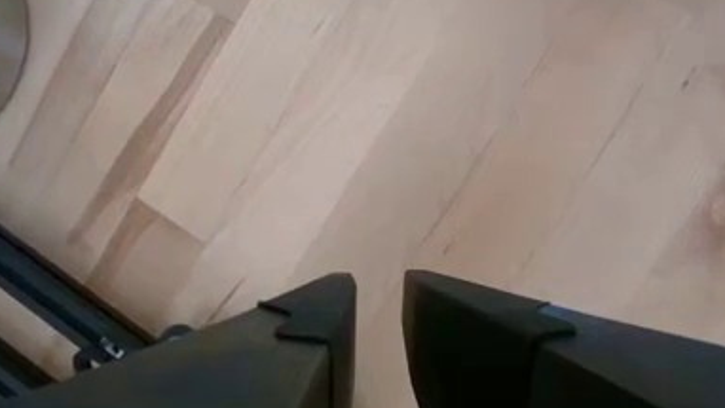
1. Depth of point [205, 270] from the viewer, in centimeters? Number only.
31.0
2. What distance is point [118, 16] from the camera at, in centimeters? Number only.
31.7
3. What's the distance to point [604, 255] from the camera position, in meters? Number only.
0.288
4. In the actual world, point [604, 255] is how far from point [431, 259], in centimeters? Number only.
7.8
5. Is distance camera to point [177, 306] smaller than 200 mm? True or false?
false
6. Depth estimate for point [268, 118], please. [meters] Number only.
0.307
